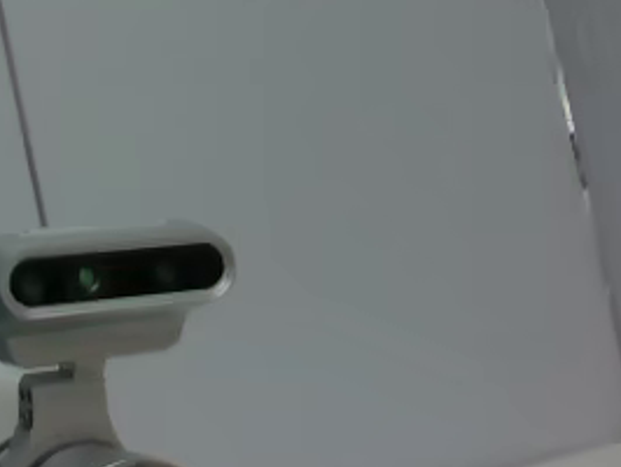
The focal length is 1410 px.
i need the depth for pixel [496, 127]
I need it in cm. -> It's roughly 104 cm from the lens.
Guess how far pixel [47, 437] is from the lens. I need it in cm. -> Estimated at 43 cm.
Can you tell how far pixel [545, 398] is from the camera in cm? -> The depth is 105 cm.
